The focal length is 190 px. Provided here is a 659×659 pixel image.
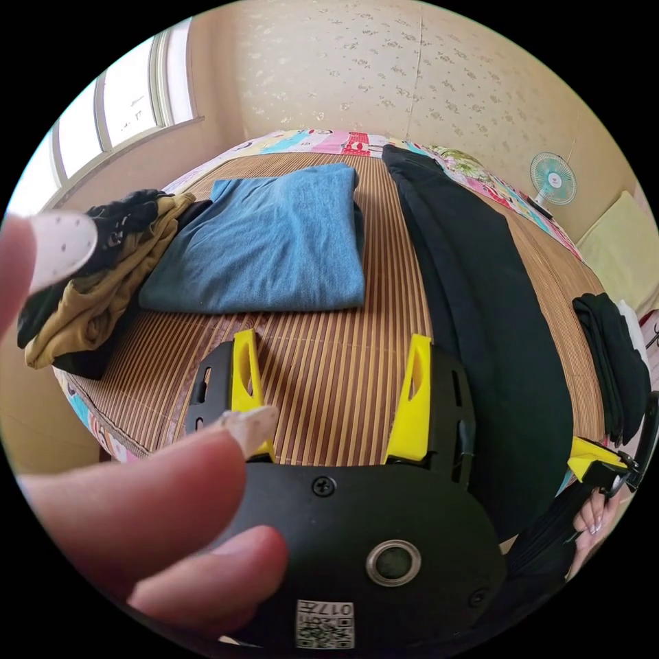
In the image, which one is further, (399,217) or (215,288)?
(399,217)

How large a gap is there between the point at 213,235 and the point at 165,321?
5.45 inches

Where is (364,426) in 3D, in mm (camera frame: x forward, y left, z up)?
(147, -27, -73)

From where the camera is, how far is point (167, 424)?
0.138 meters

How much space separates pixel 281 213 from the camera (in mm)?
246

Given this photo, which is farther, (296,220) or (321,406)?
(296,220)

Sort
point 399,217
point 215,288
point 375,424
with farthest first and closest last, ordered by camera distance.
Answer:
point 399,217, point 215,288, point 375,424

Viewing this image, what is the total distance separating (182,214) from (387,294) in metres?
0.373

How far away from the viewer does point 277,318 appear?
0.200 metres

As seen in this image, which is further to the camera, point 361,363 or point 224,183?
point 224,183

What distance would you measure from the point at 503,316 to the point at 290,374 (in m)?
0.233

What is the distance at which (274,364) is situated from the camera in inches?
6.84

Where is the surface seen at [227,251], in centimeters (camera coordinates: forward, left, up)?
(21.5, 13.4, 10.9)

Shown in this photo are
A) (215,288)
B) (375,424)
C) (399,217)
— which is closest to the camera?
(375,424)

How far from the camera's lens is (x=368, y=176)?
406 millimetres

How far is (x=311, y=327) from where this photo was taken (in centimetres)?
19.2

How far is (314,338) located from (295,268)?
7.4 cm

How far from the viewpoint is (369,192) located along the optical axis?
13.65 inches

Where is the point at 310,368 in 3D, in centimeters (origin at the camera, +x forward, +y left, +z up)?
(17.2, 1.9, -2.8)

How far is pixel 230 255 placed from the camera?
21.1cm

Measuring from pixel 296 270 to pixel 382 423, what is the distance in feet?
0.540

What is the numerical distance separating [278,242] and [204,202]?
23.2 centimetres

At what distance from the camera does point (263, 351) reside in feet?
0.593
